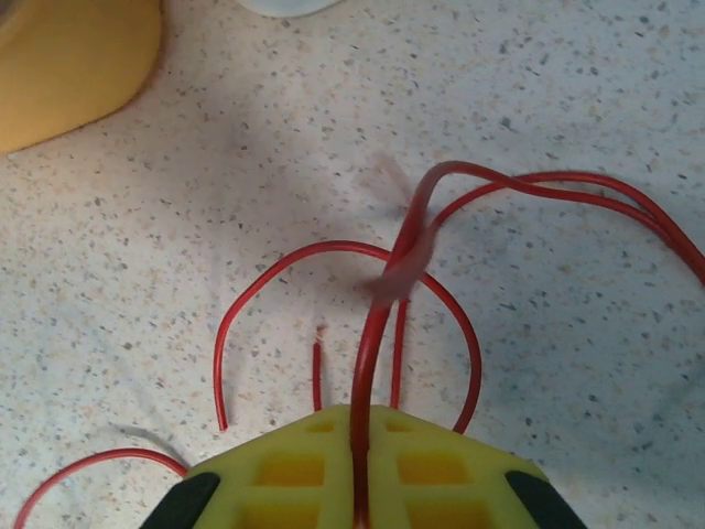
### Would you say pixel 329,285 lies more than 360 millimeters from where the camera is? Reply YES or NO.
NO

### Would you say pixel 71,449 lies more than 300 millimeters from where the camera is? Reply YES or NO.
NO

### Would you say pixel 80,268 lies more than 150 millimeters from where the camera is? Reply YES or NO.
YES

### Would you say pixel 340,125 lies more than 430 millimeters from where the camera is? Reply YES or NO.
NO

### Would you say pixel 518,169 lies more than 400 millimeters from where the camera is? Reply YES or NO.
NO

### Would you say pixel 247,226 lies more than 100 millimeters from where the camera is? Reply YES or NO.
YES

